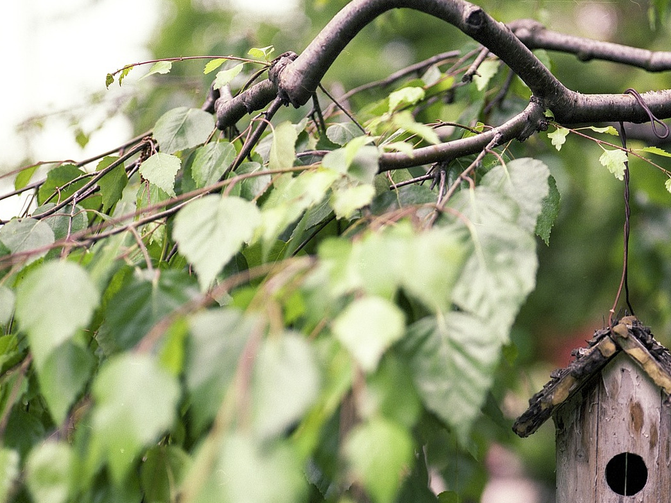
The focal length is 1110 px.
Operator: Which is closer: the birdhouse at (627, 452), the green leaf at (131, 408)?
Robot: The green leaf is nearer the lens.
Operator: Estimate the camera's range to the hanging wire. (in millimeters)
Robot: About 813 millimetres.
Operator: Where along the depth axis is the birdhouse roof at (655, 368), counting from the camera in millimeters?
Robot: About 849 millimetres.
